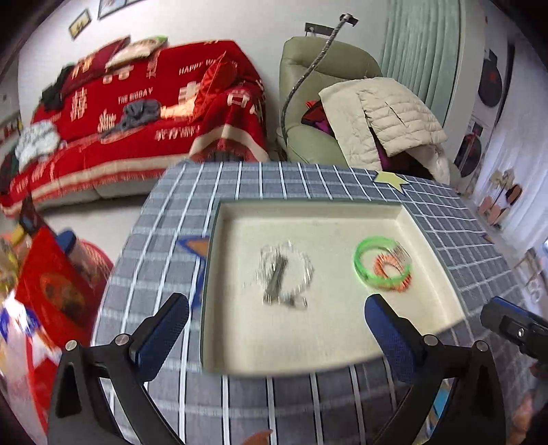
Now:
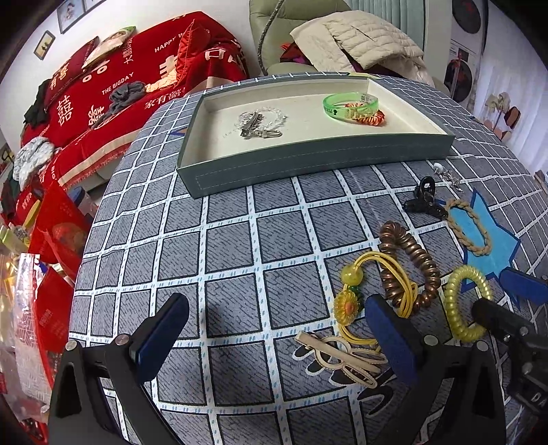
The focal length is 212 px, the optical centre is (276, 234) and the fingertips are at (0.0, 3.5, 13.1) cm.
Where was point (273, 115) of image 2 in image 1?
[299, 262]
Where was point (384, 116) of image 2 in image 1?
[411, 280]
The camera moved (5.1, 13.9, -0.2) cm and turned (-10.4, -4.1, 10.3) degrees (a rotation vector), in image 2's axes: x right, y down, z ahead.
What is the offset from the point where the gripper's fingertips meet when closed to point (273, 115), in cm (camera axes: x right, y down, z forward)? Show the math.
Same point in image 1: (299, 262)
Lens distortion: too large to triangulate
Depth ≈ 24.9 cm
Right of the camera ≈ -0.4 cm
Down from the camera ≈ -15.7 cm
Offset = (right, down, depth) - fingertips = (-0.4, -15.7, 24.9) - (0.0, 3.5, 13.1) = (-0.4, -19.2, 11.8) cm
Would closing now pinch that exact spot? no
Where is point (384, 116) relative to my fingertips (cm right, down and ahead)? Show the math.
Same point in image 1: (411, 280)
Lens distortion: too large to triangulate
Depth ≈ 21.9 cm
Right of the camera ≈ 14.1 cm
Down from the camera ≈ -15.3 cm
Offset = (right, down, depth) - fingertips = (14.1, -15.3, 21.9) - (0.0, 3.5, 13.1) = (14.1, -18.8, 8.8) cm
Would closing now pinch that exact spot? no
